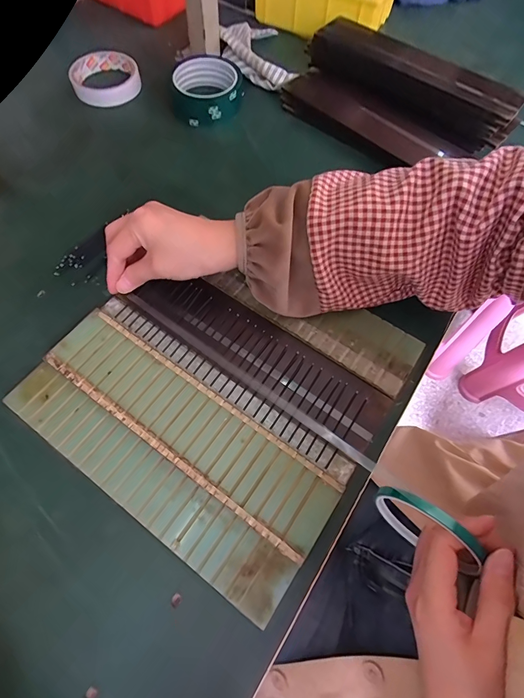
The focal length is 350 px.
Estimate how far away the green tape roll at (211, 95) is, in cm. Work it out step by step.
Opposite edges: (207, 54), (207, 125)
True span ≈ 9.0 cm
Span in the image = 125 - 54 = 71 px
Depth = focal length · true span / span in the image = 350 · 9.0 / 71 = 44.4 cm
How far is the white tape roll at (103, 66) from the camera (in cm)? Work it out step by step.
Opposite edges: (69, 79), (141, 79)
True span ≈ 9.5 cm
Span in the image = 141 - 69 = 72 px
Depth = focal length · true span / span in the image = 350 · 9.5 / 72 = 46.2 cm
